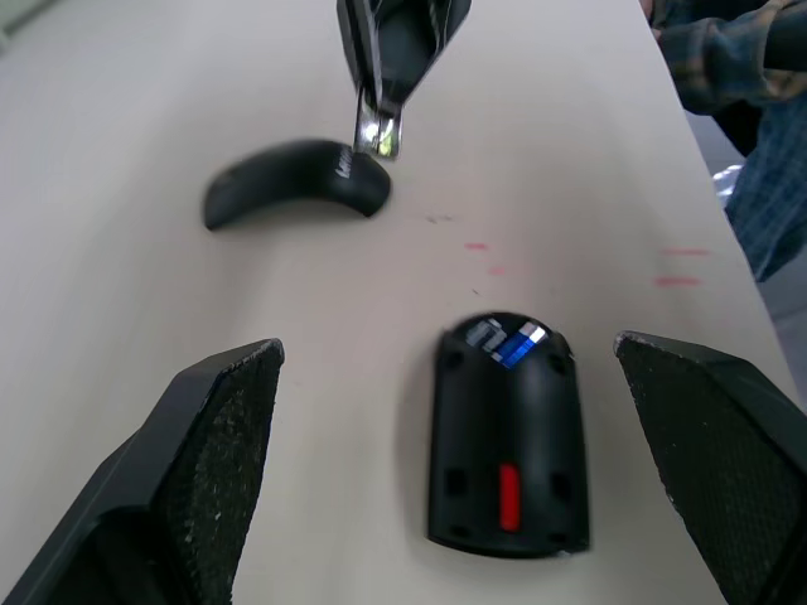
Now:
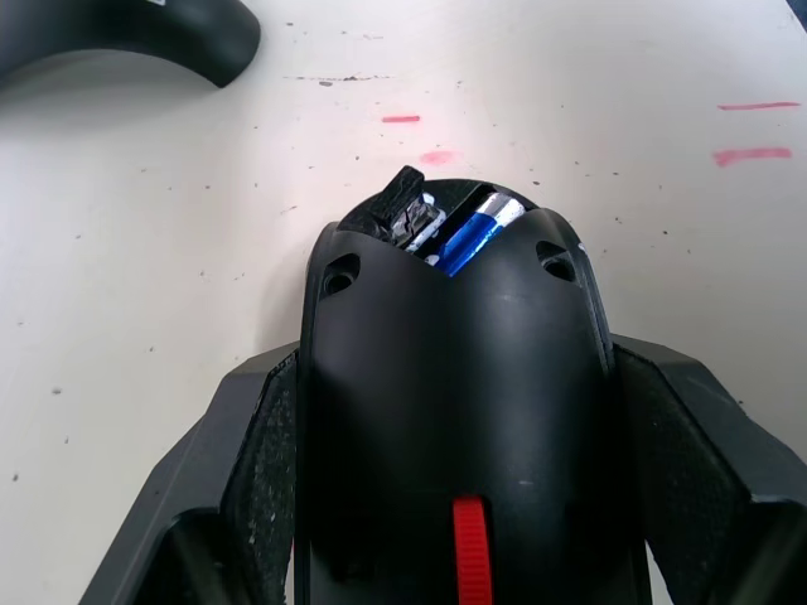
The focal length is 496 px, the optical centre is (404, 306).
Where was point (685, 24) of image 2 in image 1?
[649, 194]
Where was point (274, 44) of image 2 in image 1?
[399, 191]
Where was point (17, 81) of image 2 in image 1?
[249, 205]
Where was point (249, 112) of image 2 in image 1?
[385, 235]
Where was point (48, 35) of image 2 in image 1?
[280, 188]
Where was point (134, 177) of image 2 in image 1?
[323, 269]
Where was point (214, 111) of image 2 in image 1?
[365, 232]
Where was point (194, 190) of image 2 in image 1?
[358, 280]
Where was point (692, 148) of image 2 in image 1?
[642, 275]
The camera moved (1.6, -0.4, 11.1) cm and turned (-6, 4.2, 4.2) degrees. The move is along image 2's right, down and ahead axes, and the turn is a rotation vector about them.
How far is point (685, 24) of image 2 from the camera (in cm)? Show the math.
In image 1: (649, 194)
Lens distortion: small
Without the rotation = (649, 194) rotated by (6, -4.2, -4.2) degrees = (601, 126)
Shift in y = 126 − 24 = 102 px
Pixels from centre = 126 − 306 = -180 px
Depth = (focal length × move down − pixels from centre × move ahead) ÷ shift = (496 × (-0.4) − (-180) × 11.1) ÷ 102 = (-198.4 − (-1998)) ÷ 102 = 1799.6 ÷ 102 = 17.6 cm
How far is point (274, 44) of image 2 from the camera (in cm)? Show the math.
In image 1: (399, 191)
Lens distortion: small
Without the rotation = (399, 191) rotated by (6, -4.2, -4.2) degrees = (351, 136)
Shift in y = 136 − 44 = 92 px
Pixels from centre = 136 − 306 = -170 px
Depth = (focal length × move down − pixels from centre × move ahead) ÷ shift = (496 × (-0.4) − (-170) × 11.1) ÷ 92 = (-198.4 − (-1887)) ÷ 92 = 1688.6 ÷ 92 = 18.4 cm
